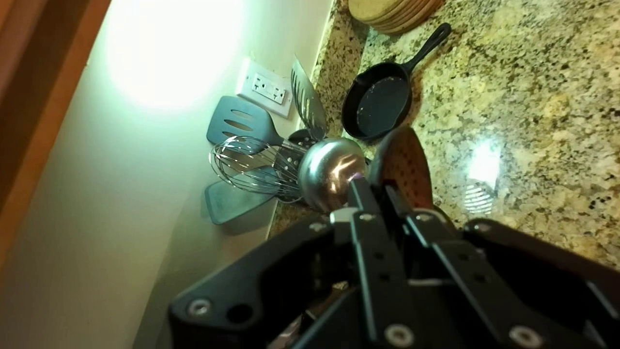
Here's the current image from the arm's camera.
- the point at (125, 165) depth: 500 mm
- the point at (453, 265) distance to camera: 92 mm
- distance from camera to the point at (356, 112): 722 mm
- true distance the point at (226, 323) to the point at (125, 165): 489 mm
